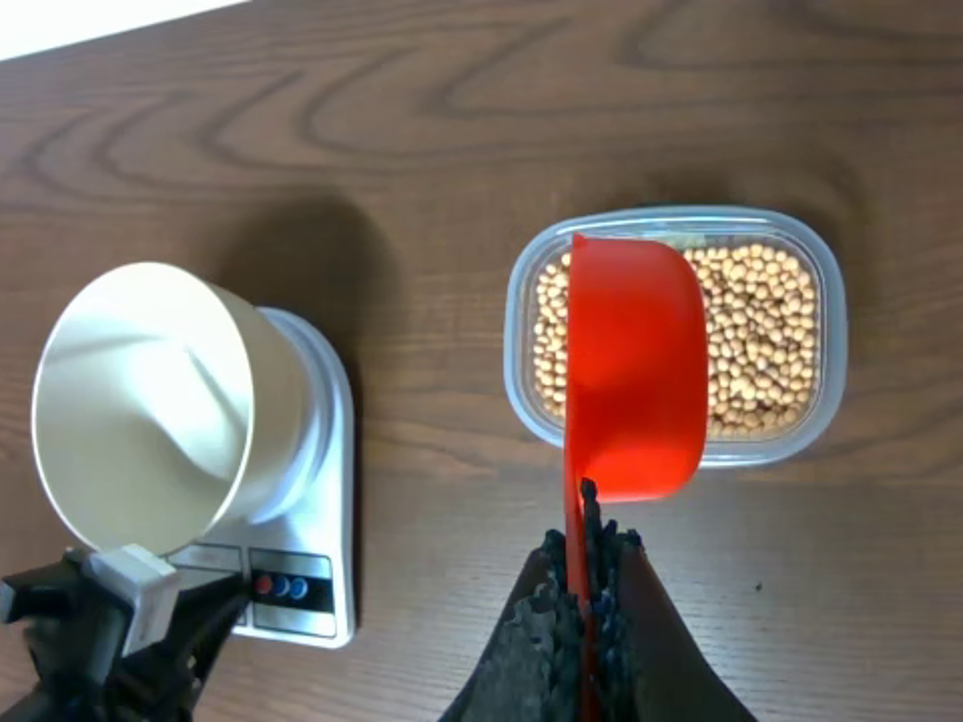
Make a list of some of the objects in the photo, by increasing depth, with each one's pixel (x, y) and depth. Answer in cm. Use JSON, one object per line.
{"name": "clear plastic container", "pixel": [679, 227], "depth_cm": 31.4}
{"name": "white kitchen scale", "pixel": [295, 552], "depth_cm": 42.5}

